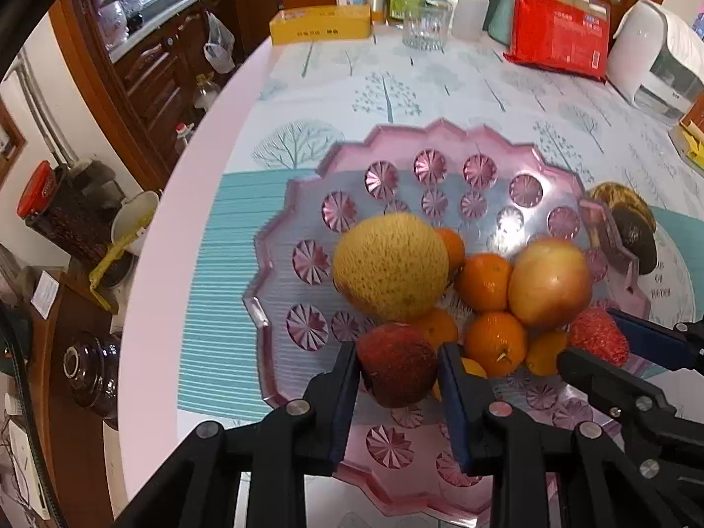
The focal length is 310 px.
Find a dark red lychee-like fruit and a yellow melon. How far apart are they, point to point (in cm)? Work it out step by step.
Dark red lychee-like fruit: at (398, 364), depth ≈ 10.3 cm
Yellow melon: at (390, 265), depth ≈ 14.8 cm
Difference in the image plane ≈ 3.6 cm
Depth difference = 14.8 − 10.3 = 4.5 cm
Distance = √(difference in the image plane² + depth difference²) = √(3.6² + 4.5²) = 5.8 cm
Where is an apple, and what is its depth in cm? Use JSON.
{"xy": [549, 283], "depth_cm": 16.9}
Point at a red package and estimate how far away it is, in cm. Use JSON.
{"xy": [558, 39], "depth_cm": 38.7}
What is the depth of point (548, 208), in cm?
23.2
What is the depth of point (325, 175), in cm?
20.0
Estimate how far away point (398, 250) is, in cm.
14.9
